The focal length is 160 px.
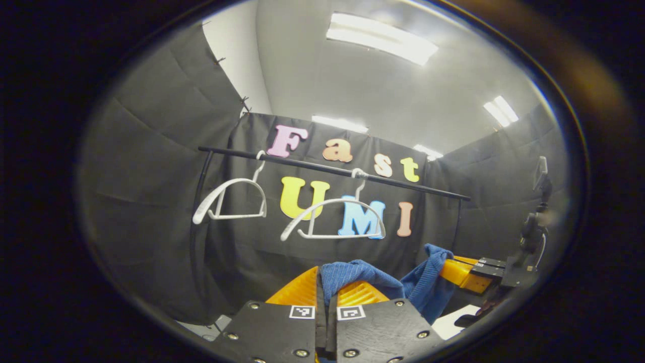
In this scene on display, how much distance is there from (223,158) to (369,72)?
2.169 meters

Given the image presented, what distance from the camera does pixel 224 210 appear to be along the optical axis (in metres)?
0.899

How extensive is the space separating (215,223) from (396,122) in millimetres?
3033

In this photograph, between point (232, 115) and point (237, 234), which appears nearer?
point (237, 234)

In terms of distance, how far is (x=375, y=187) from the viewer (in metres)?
1.081

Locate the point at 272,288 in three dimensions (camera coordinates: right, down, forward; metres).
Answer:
(-0.293, 0.704, 0.729)

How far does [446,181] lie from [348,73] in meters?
2.018

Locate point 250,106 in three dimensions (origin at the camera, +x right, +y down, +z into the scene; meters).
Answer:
(-0.720, -0.875, 1.330)

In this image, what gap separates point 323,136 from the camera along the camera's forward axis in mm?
1293

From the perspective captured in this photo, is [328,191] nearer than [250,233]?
No

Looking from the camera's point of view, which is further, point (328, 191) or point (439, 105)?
point (439, 105)

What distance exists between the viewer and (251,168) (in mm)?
1056

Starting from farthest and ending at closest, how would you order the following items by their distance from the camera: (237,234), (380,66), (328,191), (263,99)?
(263,99) → (380,66) → (328,191) → (237,234)

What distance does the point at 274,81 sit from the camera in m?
2.135

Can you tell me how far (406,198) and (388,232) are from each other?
309 mm

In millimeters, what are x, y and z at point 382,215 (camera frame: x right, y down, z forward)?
(399, 236, 998)

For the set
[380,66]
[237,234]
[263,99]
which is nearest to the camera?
[237,234]

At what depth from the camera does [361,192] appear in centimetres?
106.4

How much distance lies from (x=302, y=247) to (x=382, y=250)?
50.8 centimetres

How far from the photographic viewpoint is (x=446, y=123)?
76.93 inches

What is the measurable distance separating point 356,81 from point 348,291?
2615 millimetres

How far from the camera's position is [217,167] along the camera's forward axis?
3.223ft

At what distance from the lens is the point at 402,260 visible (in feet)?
2.915
